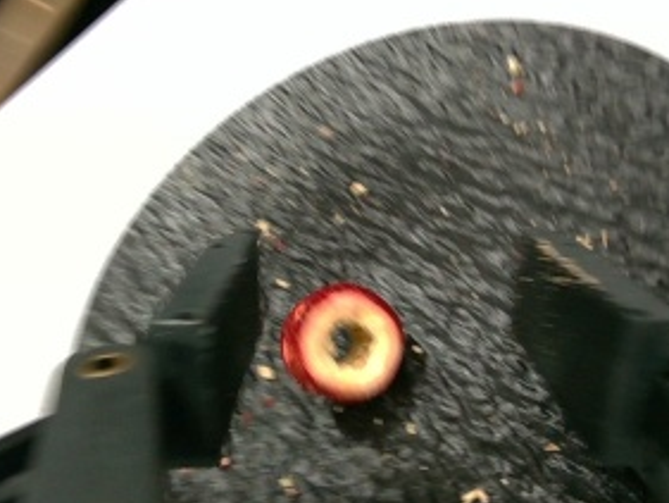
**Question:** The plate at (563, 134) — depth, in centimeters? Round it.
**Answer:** Roughly 15cm.

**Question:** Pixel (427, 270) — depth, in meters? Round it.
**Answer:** Roughly 0.15m.

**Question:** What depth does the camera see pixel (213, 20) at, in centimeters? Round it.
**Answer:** Roughly 37cm.

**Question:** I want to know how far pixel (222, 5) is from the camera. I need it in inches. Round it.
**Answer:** Roughly 15in.

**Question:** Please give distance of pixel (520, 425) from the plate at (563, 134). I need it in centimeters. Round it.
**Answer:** Roughly 9cm.

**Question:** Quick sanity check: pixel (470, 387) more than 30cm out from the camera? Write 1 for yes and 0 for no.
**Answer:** 0

